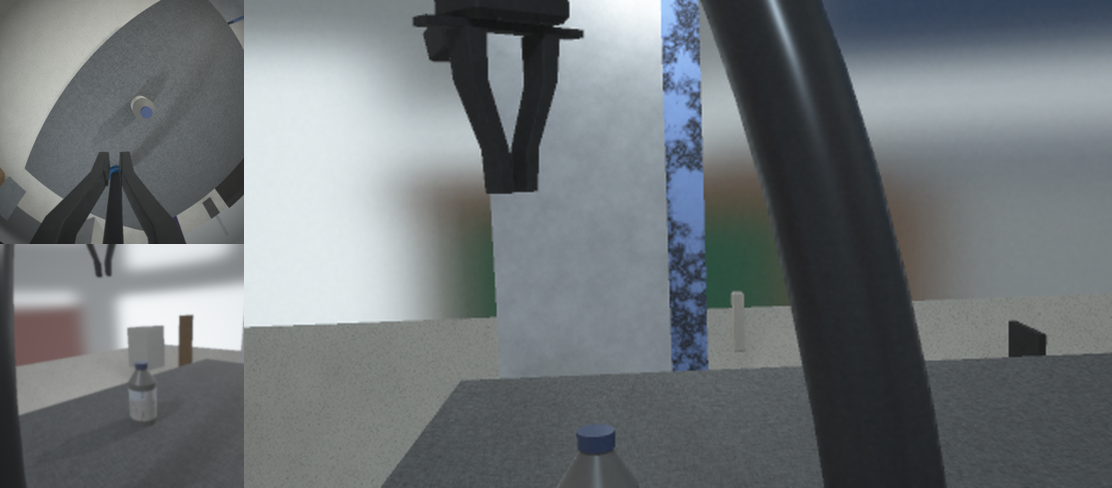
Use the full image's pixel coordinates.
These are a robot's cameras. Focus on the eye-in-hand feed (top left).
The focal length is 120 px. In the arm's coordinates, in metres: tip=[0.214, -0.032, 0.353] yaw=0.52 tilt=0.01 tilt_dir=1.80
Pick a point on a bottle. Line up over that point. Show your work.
Bottle: pixel (140, 105)
Where the gripper would land: (120, 105)
Gap right in the image ≈ 0.057 m
Gap up in the image ≈ 0.019 m
Image right, in the arm's axes = (cos(yaw), sin(yaw)) = (cos(0.52), sin(0.52)) = (0.868, 0.497)
Image up, in the arm's axes = (-sin(yaw), cos(yaw)) = (-0.497, 0.868)
Move = gap right × image right + gap up × image up = 0.057 × (0.868, 0.497) + 0.019 × (-0.497, 0.868) = (0.040, 0.045) m
New position = tip + move = (0.214, -0.032) + (0.040, 0.045) = (0.254, 0.013) m
Length of the move = √(0.040² + 0.045²) = 0.060 m
Lined up before moving (within 0.02 m)? 0.060 ≥ 0.02, so no
